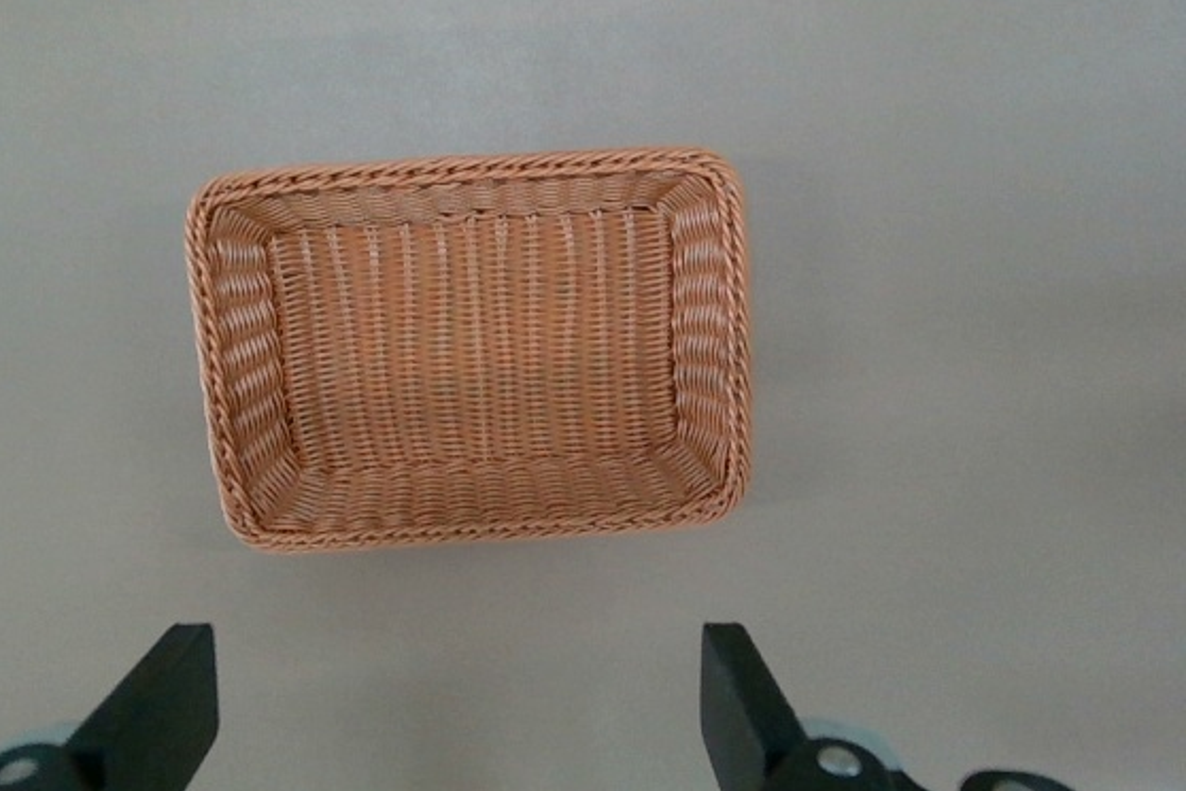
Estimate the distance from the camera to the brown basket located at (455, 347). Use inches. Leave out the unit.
22.5

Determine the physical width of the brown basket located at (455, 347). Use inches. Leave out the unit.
9.3

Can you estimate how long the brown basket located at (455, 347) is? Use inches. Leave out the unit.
13.3

